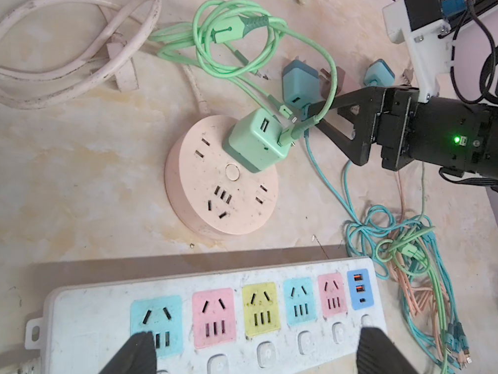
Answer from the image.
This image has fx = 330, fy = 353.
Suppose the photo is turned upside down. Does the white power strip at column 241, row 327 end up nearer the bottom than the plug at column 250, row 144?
No
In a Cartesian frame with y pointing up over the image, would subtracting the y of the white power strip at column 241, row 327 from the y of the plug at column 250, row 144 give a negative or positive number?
Positive
